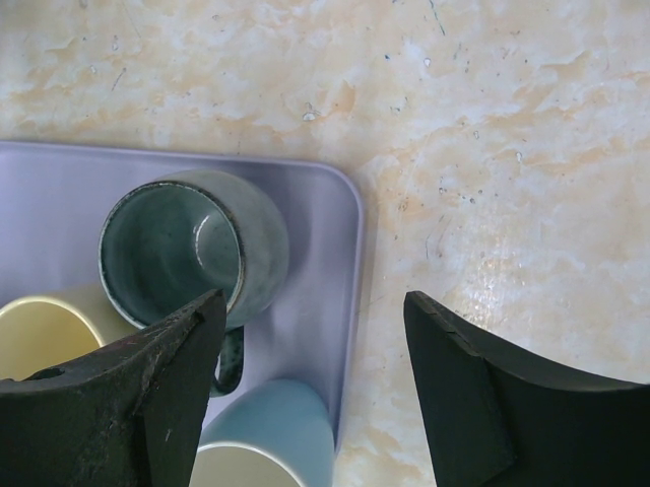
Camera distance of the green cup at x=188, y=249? approximately 27.4 cm
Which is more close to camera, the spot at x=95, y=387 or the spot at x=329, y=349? the spot at x=95, y=387
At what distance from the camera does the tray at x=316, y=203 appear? approximately 27.0 cm
